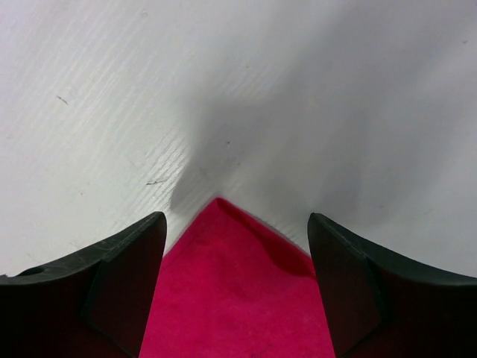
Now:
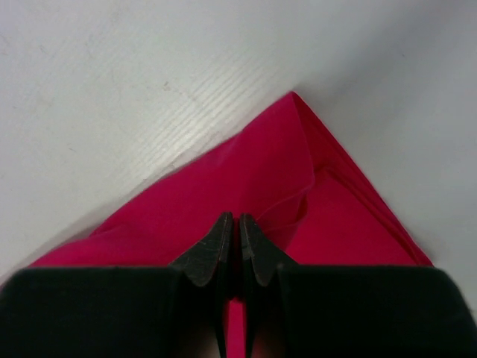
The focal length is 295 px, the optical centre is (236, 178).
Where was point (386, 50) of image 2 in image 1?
out of view
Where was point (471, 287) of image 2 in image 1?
out of view
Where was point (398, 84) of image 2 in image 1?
out of view
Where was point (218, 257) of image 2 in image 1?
on the gripper
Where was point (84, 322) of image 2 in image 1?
on the gripper
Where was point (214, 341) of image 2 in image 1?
on the gripper
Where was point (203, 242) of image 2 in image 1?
on the gripper
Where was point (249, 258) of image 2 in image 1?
on the gripper
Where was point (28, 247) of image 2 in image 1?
out of view
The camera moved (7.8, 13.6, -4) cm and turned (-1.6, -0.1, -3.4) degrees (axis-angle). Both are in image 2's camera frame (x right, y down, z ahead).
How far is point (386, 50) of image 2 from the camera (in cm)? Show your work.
Same point in image 1: out of view, so can't triangulate
Depth by eye ≈ 18.0 cm
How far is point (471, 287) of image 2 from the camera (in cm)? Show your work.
Same point in image 1: out of view, so can't triangulate
Depth by eye ≈ 22.4 cm
